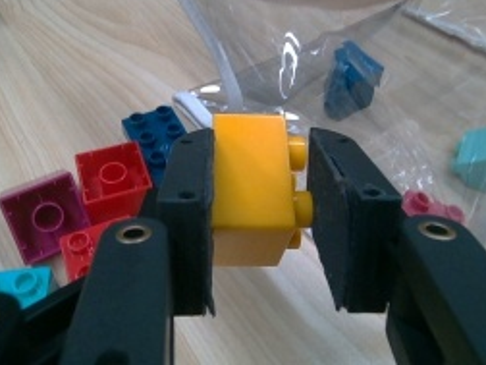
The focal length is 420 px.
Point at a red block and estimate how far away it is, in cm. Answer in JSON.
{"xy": [114, 178], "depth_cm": 20.9}
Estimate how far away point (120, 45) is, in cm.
31.5
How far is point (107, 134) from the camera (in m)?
0.250
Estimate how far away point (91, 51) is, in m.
0.307
